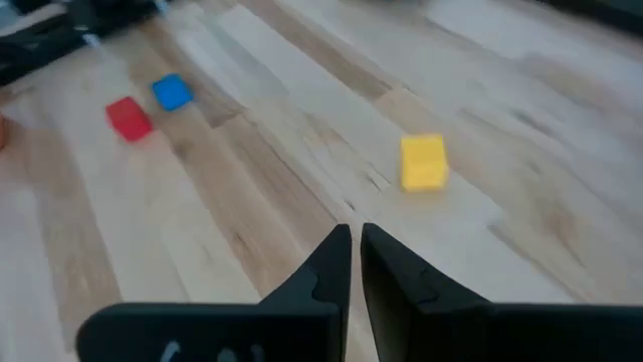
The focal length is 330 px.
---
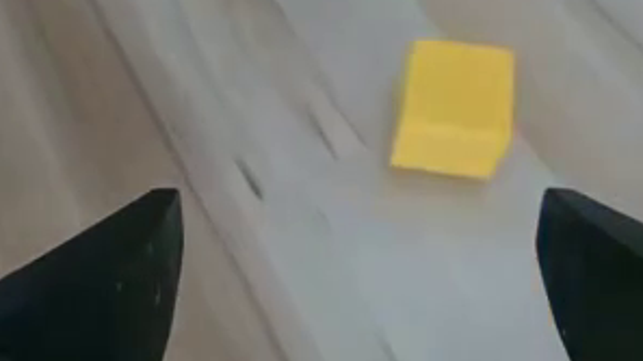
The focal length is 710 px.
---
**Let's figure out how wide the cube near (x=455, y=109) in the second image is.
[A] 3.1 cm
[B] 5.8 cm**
[A] 3.1 cm

